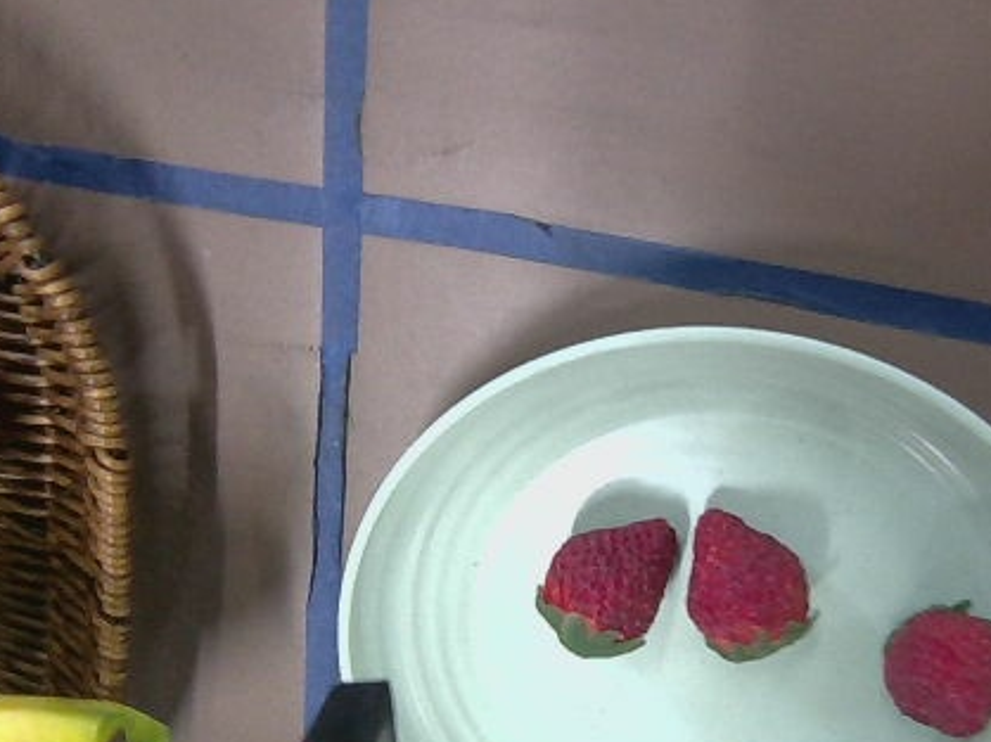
the small red strawberry at column 610, row 572 grip opening: 27 mm.
